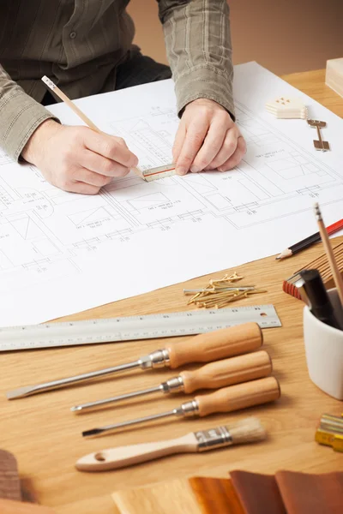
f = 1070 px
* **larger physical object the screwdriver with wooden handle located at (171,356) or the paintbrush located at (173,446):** screwdriver with wooden handle
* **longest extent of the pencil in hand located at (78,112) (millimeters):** 178
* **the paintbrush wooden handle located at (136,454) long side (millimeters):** 104
